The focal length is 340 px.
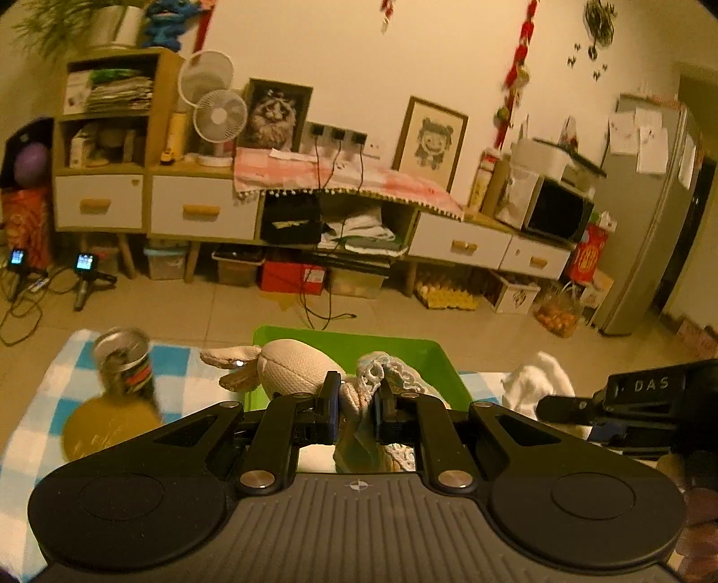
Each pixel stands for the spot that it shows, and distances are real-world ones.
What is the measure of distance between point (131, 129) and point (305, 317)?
90.6cm

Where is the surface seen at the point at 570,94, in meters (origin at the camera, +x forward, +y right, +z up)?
(1.274, 1.142, 1.124)

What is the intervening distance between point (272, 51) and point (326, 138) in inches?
16.40

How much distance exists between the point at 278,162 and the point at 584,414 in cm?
107.3

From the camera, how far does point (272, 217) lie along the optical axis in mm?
1012

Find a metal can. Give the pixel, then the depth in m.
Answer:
(128, 363), 0.204 m

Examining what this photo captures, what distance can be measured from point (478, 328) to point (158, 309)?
1.197m

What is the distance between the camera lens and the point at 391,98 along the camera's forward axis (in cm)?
116.1

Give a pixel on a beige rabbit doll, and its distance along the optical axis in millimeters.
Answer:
(292, 366), 147 millimeters

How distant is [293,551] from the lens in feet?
0.134

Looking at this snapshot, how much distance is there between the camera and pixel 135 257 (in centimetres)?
100.7

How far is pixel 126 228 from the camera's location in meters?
0.886

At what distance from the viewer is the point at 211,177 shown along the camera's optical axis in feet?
2.956

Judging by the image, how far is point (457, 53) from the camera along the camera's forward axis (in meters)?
1.093

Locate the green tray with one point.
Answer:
(404, 352)

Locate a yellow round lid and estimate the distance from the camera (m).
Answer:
[108,426], 0.173 m

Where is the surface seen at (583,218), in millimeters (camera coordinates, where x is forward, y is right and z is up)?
(1328, 1097, 412)

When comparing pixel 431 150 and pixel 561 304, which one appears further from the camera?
pixel 561 304

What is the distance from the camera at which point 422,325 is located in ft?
4.020

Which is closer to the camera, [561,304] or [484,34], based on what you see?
[484,34]

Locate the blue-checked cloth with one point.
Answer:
[54, 404]

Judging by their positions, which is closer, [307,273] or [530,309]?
[307,273]
